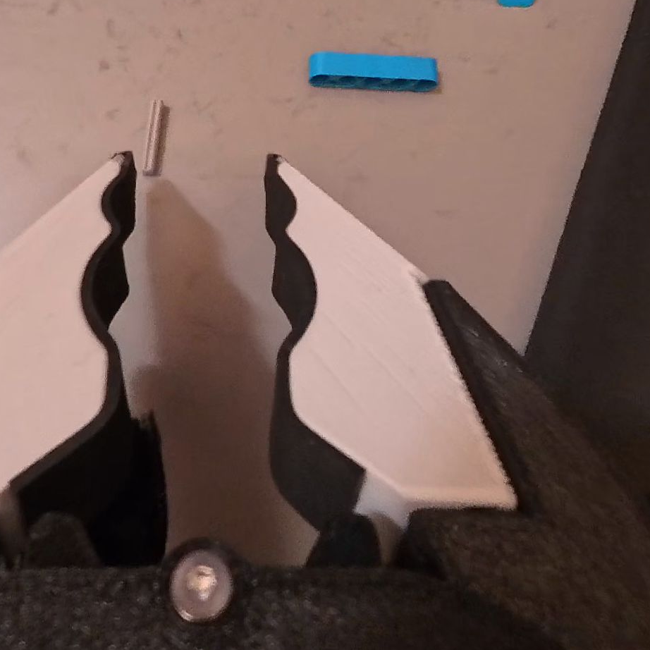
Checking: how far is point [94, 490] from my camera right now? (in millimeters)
72mm.
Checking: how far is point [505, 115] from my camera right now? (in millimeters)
181mm.
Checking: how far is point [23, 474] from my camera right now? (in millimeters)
63mm.
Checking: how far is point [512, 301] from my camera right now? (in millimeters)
175mm.
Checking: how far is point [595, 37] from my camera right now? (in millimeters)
191mm.
